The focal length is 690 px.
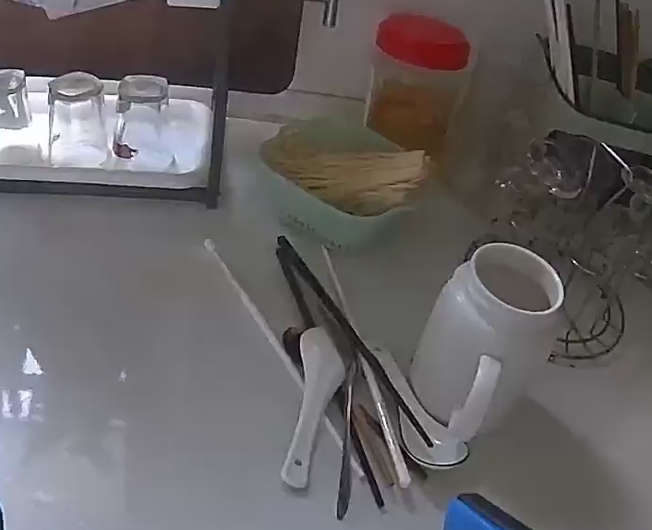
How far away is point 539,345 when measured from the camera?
17.80 inches

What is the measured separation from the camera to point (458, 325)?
1.505 feet

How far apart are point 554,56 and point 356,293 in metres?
0.315

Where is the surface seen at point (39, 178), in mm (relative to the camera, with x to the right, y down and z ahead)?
(-266, -86, 612)

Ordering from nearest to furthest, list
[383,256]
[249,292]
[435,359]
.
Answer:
[435,359], [249,292], [383,256]

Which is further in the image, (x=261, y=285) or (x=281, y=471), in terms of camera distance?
(x=261, y=285)

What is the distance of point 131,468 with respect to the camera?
0.432 m

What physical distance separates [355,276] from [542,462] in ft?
0.749

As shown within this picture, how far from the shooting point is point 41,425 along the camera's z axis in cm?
44.0

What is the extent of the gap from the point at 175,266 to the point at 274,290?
0.087m

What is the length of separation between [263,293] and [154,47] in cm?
26.0

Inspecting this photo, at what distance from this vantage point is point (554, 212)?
613 millimetres

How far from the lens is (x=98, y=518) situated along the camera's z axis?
0.400m

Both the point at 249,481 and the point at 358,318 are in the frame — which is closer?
the point at 249,481

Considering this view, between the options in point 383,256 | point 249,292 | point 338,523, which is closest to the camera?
point 338,523

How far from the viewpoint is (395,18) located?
667 mm

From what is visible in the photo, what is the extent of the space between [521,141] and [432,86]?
102 millimetres

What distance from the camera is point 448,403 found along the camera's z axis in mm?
485

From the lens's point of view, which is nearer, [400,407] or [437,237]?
[400,407]

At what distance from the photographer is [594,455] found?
0.517m

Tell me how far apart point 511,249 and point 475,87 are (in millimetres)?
264

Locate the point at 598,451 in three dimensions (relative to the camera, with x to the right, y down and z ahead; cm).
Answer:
(22.6, 14.4, 52.2)

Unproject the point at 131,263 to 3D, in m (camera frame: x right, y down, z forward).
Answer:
(-0.164, -0.003, 0.573)
